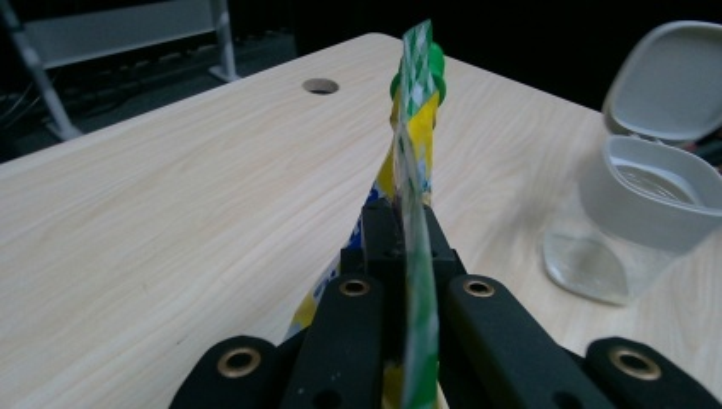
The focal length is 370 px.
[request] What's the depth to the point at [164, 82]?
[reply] 185.6 centimetres.
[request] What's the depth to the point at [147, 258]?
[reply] 27.4 centimetres.
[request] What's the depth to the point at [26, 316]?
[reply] 23.3 centimetres.
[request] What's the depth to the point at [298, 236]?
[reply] 30.5 centimetres.
